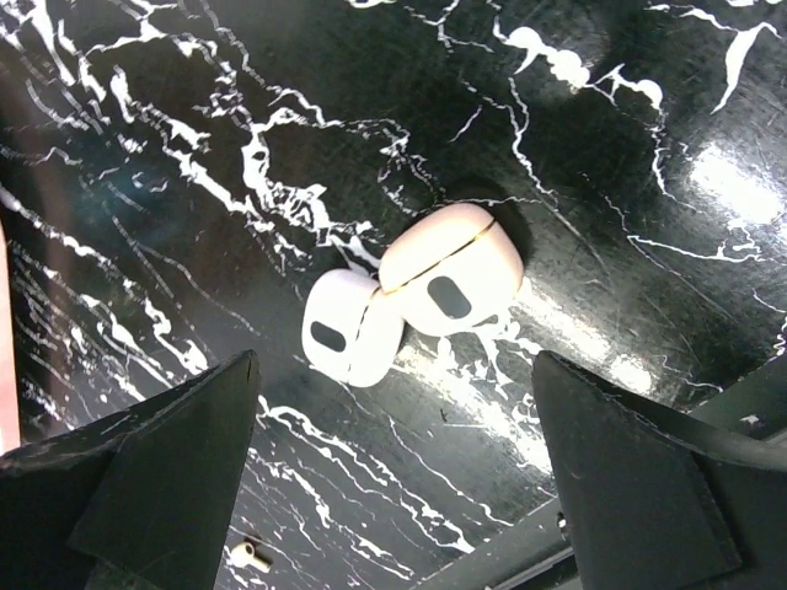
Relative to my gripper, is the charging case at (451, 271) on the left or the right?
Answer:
right
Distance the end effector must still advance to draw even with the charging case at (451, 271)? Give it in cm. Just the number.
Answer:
3.9
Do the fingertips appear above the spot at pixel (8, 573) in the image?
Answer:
yes
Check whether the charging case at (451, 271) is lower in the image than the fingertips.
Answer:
no
